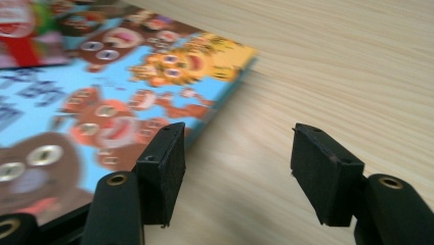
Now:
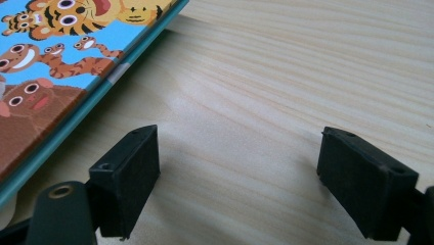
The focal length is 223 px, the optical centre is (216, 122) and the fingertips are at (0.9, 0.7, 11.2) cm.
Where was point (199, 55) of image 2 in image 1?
[259, 103]
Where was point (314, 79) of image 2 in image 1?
[354, 132]
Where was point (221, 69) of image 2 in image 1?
[278, 117]
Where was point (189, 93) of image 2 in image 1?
[253, 134]
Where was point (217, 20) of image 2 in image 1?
[274, 74]
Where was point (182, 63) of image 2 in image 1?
[247, 108]
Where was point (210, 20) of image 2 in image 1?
[268, 73]
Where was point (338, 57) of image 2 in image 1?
[375, 115]
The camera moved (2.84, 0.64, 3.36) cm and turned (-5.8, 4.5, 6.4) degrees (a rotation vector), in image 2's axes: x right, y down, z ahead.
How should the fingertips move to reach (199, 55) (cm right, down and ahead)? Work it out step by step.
Same point in image 1: (259, 103)
Lens distortion: small
With the camera's turn undone = (259, 103) rotated by (5.8, -4.5, -6.4) degrees = (238, 77)
Shift in x = 238 − 199 = 39 px
Pixels from centre = 238 − 216 = 22 px
Depth = (focal length × move right − pixels from centre × move ahead) ÷ shift = (223 × 2.84 − 22 × 3.36) ÷ 39 = (633.32 − 73.92) ÷ 39 = 559.4 ÷ 39 = 14.3 cm
Right of the camera = (x − centre x) × depth ÷ focal length = (199 − 216) × 14.3 ÷ 223 = -1.1 cm
Down from the camera = (y − centre y) × depth ÷ focal length = (55 − 122) × 14.3 ÷ 223 = -4.3 cm
From the fingertips = (right, down, depth) − fingertips = (-1.1, -4.3, 14.3) − (0.9, 0.7, 11.2) = (-2.0, -5.0, 3.1) cm
Between the fingers? no
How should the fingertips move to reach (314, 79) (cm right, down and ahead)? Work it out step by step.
Same point in image 1: (354, 132)
Lens distortion: small
With the camera's turn undone = (354, 132) rotated by (5.8, -4.5, -6.4) degrees = (330, 96)
Shift in y = 96 − 79 = 17 px
Pixels from centre = 96 − 122 = -26 px
Depth = (focal length × move down − pixels from centre × move ahead) ÷ shift = (223 × 0.64 − (-26) × 3.36) ÷ 17 = (142.72 − (-87.36)) ÷ 17 = 230.08 ÷ 17 = 13.5 cm
Right of the camera = (x − centre x) × depth ÷ focal length = (314 − 216) × 13.5 ÷ 223 = 5.9 cm
Down from the camera = (y − centre y) × depth ÷ focal length = (79 − 122) × 13.5 ÷ 223 = -2.6 cm
From the fingertips = (right, down, depth) − fingertips = (5.9, -2.6, 13.5) − (0.9, 0.7, 11.2) = (5.0, -3.3, 2.3) cm
Between the fingers? no
